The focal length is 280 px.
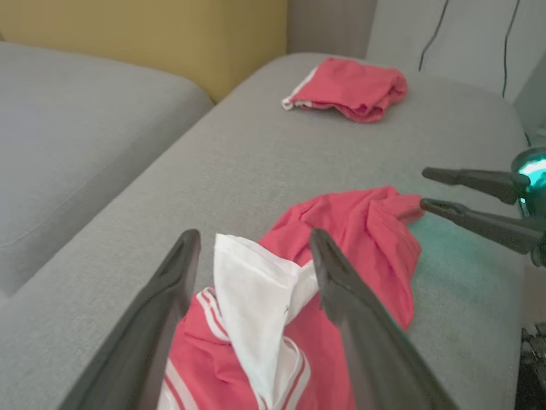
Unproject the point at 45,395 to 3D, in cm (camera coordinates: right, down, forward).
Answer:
(-19.9, 16.7, 21.3)

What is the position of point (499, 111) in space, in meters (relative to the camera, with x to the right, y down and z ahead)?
(0.388, -0.159, 0.493)

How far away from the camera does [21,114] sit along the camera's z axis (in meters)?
0.546

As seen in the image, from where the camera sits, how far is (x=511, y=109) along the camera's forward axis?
19.85 inches

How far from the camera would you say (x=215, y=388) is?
0.204 meters

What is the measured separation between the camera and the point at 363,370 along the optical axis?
62 mm

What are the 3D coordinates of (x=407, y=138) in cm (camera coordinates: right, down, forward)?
(19.9, -9.8, 42.8)

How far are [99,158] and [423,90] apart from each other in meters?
0.597

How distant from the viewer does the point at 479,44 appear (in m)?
0.869

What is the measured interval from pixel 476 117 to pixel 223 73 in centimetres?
52.4

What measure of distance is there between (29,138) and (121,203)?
31.0 centimetres

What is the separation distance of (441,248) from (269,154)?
0.243 metres

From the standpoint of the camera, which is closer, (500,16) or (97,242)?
(97,242)

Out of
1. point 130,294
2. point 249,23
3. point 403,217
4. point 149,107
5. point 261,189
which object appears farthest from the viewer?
point 249,23

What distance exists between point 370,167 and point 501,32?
821mm

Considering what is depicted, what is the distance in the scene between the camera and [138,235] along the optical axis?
1.057 ft

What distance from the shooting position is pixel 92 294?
275 millimetres

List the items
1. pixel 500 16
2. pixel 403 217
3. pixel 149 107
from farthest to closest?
pixel 500 16 → pixel 149 107 → pixel 403 217

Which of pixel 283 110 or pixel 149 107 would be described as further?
pixel 149 107

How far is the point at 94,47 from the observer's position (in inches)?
31.12

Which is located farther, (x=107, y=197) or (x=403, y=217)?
(x=107, y=197)

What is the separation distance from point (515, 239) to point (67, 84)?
0.849m

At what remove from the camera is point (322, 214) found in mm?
301
